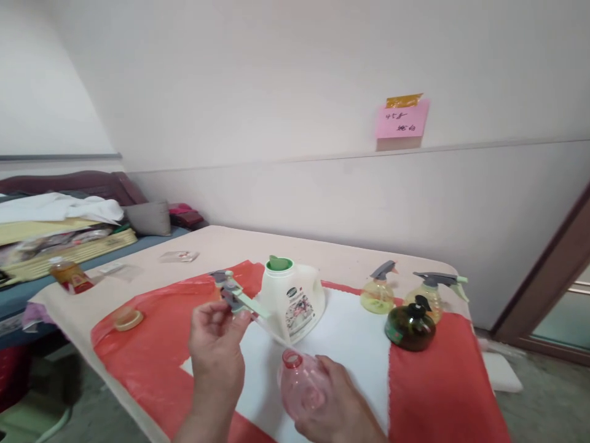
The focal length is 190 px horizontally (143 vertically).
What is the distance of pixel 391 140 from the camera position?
0.69 meters

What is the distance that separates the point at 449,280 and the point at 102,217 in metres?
1.40

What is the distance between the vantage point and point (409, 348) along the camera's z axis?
0.42 m

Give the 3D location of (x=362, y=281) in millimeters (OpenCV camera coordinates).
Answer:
(217, 261, 651)

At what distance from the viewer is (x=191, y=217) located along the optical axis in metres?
1.26

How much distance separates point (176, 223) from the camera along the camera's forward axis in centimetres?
128.2

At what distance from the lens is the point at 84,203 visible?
925 millimetres

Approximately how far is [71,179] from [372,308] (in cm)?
195.9

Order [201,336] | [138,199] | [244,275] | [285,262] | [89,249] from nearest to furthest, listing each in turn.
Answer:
[201,336] < [285,262] < [244,275] < [89,249] < [138,199]

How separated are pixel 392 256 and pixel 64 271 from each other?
1168 millimetres

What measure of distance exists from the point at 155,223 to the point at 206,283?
756mm

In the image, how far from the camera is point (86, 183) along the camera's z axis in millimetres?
1230

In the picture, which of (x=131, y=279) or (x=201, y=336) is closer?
(x=201, y=336)

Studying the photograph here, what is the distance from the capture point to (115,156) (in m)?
1.40

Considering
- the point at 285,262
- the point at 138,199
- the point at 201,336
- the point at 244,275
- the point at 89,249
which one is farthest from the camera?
the point at 138,199

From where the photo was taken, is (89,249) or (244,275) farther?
(89,249)

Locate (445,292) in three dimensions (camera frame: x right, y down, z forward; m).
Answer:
(0.410, 0.258, 0.561)

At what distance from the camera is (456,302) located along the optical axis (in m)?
0.55

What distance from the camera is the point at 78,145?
1.30 metres

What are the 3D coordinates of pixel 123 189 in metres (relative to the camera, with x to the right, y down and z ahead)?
(-1.265, -0.311, 1.352)

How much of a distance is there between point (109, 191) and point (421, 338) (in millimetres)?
1929

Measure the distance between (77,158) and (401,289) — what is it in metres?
2.20

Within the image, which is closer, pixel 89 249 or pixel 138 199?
pixel 89 249
